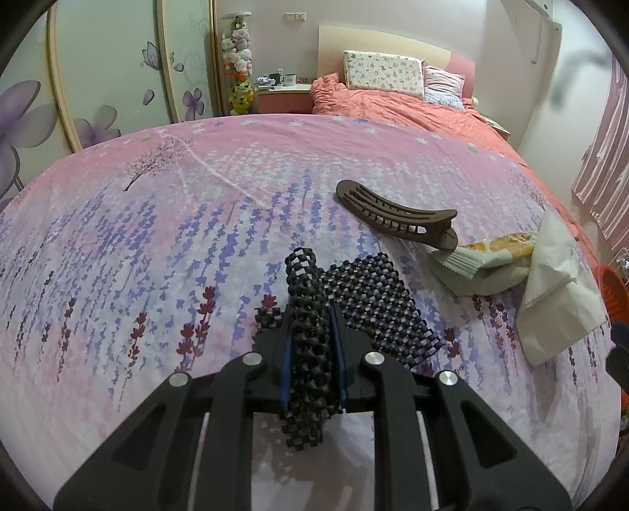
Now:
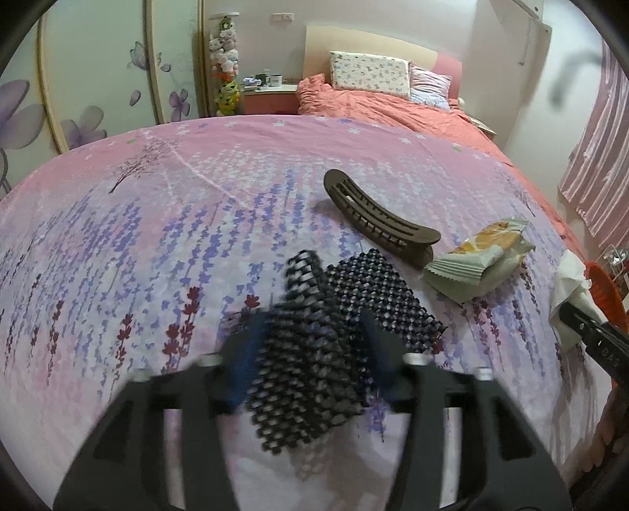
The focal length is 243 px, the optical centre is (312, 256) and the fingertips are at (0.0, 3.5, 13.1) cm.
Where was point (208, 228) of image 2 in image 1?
[225, 227]
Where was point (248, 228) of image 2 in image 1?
[265, 227]
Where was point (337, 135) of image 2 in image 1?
[354, 135]
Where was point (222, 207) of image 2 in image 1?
[239, 206]
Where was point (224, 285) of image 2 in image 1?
[240, 285]
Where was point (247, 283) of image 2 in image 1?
[264, 283]
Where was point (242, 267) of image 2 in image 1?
[259, 267]
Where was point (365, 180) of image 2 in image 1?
[383, 181]
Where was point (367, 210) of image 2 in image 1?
[386, 211]
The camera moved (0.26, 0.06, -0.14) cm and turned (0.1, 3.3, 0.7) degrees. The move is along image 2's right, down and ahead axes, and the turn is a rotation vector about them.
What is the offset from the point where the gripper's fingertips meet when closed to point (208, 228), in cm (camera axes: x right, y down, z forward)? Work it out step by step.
Match in image 1: (225, 227)
Lens distortion: small
With the camera's turn undone = (225, 227) rotated by (-0.1, -3.3, -0.7) degrees = (209, 228)
Shift in x = 209 − 208 = 1 px, too small to triangulate
Depth by eye ≈ 17.1 cm
Right of the camera ≈ -7.9 cm
Down from the camera ≈ -2.1 cm
Offset = (right, down, depth) − fingertips = (-7.9, -2.1, 17.1) − (0.0, 3.5, 13.1) = (-7.9, -5.6, 4.0) cm
Between the fingers? no
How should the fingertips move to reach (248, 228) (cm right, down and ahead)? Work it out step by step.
Match in image 1: (265, 227)
Lens distortion: small
With the camera's turn undone = (265, 227) rotated by (-0.1, -3.3, -0.7) degrees = (250, 228)
Shift in x = 250 − 248 = 2 px, too small to triangulate
Depth by eye ≈ 17.4 cm
Right of the camera ≈ -4.8 cm
Down from the camera ≈ -2.1 cm
Offset = (right, down, depth) − fingertips = (-4.8, -2.1, 17.4) − (0.0, 3.5, 13.1) = (-4.8, -5.6, 4.3) cm
Between the fingers? no
